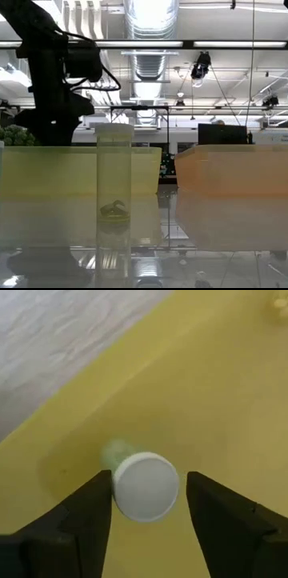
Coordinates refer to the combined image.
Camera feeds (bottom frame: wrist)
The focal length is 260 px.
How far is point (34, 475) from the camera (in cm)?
15.8
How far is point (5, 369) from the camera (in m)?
0.150
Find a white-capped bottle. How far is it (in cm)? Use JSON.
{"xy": [144, 486], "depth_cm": 10.0}
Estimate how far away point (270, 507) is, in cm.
16.7
